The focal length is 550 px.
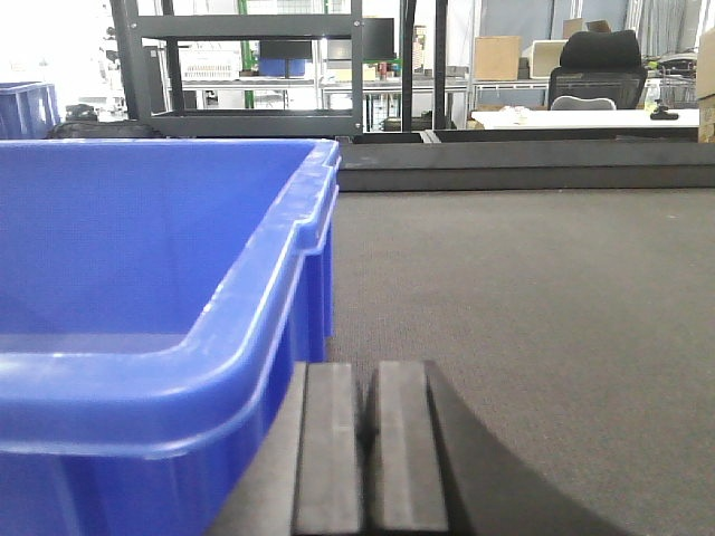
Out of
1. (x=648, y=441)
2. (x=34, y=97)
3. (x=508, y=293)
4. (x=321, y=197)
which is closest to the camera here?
(x=321, y=197)

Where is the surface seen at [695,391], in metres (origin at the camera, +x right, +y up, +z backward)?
(0.243, -0.104, -0.400)

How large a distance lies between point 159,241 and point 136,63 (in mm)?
1351

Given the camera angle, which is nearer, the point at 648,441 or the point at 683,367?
the point at 648,441

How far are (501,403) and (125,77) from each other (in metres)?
1.55

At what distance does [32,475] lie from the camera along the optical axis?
13.7 cm

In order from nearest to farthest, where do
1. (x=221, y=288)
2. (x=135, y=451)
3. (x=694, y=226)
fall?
(x=135, y=451), (x=221, y=288), (x=694, y=226)

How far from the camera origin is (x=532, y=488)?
0.07 m

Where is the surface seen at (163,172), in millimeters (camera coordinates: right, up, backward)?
(-151, 58, -433)

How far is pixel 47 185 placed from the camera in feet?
1.43

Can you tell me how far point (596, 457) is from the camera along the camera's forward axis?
338 mm

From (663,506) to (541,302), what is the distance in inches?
10.53

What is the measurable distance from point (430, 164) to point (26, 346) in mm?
706

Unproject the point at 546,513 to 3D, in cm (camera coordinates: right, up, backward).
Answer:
(2.3, -3.2, -6.7)

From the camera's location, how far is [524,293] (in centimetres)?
57.4

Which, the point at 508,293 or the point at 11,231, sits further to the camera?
the point at 508,293

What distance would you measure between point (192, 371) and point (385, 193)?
2.928 feet

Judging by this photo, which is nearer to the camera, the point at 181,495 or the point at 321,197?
the point at 181,495

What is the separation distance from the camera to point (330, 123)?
173.2 centimetres

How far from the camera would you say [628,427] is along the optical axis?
14.37 inches

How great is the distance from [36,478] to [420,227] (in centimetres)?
69.4

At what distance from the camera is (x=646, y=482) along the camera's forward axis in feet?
1.04

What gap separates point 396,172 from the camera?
0.99 metres
